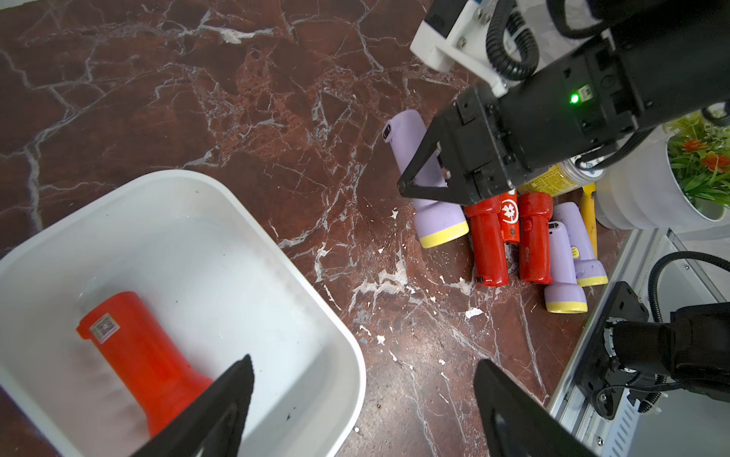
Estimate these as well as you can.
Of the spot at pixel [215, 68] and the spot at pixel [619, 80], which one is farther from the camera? The spot at pixel [215, 68].
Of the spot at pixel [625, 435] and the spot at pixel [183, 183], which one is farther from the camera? The spot at pixel [625, 435].
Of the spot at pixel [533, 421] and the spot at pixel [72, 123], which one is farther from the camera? The spot at pixel [72, 123].
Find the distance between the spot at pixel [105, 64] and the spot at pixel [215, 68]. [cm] About 10.3 centimeters.
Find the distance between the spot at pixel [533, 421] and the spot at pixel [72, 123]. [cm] About 39.6 centimeters.
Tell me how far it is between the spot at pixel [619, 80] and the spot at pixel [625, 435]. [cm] About 47.9 centimeters.
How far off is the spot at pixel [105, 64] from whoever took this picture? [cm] About 26.7 centimeters.
